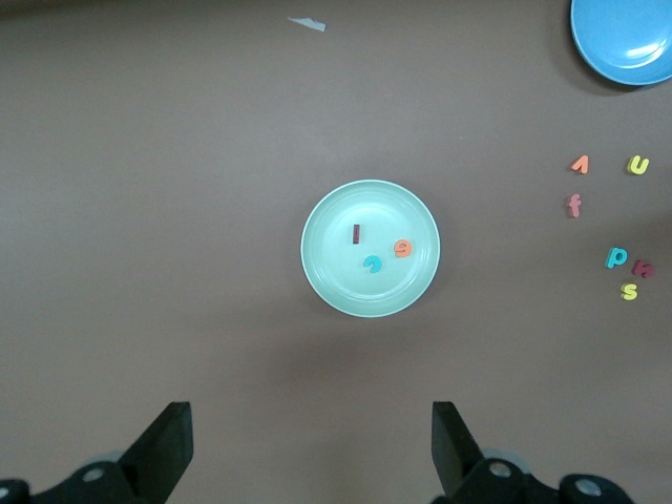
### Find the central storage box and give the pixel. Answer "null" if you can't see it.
null

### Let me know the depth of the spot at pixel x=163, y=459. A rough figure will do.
It's roughly 13 centimetres from the lens.

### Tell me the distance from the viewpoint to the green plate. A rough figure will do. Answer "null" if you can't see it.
Maybe 60 centimetres.

